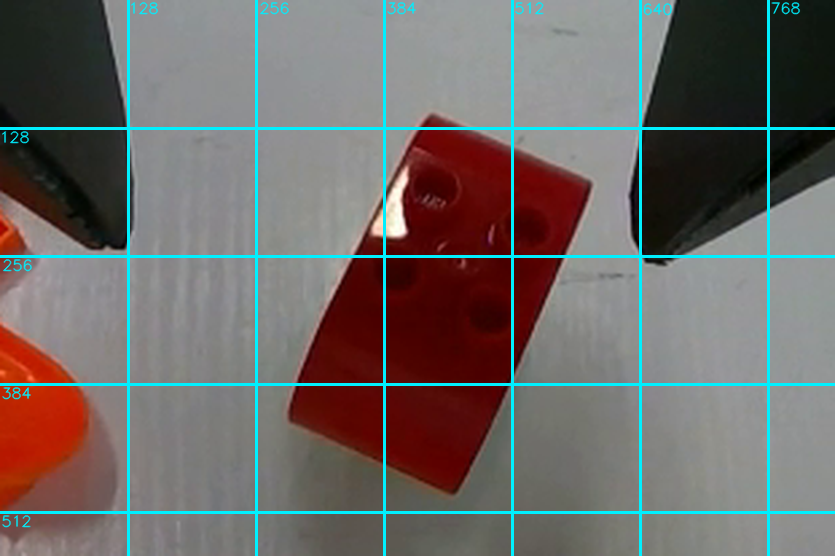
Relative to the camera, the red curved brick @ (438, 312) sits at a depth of one hundred sixty-eight millimetres.
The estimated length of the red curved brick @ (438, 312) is fifty-seven millimetres.
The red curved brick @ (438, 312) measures thirty-one millimetres across.
